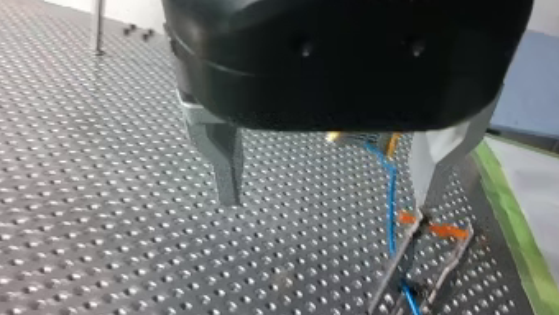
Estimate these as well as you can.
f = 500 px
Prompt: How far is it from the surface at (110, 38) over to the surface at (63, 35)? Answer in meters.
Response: 0.067

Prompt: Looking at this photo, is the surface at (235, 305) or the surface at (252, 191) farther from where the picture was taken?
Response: surface at (252, 191)

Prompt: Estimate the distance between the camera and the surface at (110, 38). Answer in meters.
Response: 0.768

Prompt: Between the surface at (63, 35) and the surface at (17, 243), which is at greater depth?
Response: surface at (63, 35)

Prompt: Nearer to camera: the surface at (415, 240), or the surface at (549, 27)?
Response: surface at (415, 240)

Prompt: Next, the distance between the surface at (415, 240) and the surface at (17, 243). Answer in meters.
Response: 0.290

